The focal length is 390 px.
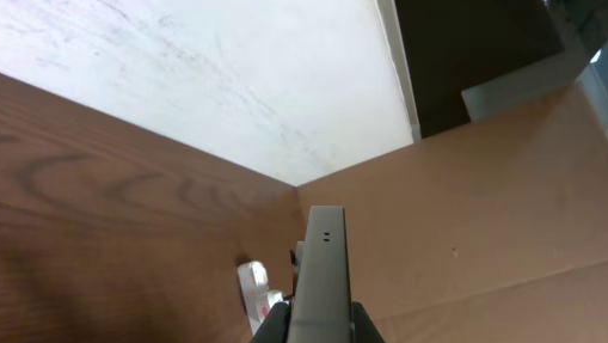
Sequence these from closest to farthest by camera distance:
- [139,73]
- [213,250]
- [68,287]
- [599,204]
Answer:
[68,287]
[139,73]
[213,250]
[599,204]

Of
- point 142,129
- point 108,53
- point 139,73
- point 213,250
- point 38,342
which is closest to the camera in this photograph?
point 38,342

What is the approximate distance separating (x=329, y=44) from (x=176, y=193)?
30.4 centimetres

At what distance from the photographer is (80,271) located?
1.266 feet

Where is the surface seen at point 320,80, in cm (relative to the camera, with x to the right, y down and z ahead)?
(2.5, -13.2, 57.4)

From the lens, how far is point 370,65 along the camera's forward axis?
566mm

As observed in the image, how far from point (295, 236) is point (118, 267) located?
1.974 ft

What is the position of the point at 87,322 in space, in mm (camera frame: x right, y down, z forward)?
(-207, 144, 372)

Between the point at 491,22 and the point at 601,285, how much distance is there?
2.017 ft

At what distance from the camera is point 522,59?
2.976 feet

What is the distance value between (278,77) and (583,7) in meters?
3.639

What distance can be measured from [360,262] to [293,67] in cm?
64.4

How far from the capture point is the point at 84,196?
1.390 ft

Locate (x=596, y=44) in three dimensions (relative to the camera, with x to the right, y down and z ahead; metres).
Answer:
(2.413, -1.046, 3.110)

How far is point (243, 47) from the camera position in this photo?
449mm

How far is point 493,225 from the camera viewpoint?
90.4 centimetres

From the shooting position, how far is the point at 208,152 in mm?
712

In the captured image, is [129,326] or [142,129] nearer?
[129,326]

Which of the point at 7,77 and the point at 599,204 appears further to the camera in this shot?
the point at 599,204

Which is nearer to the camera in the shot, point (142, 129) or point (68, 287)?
point (68, 287)

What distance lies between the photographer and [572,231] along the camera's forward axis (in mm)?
840

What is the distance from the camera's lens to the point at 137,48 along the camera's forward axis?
407 mm

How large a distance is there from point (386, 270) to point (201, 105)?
2.158 feet
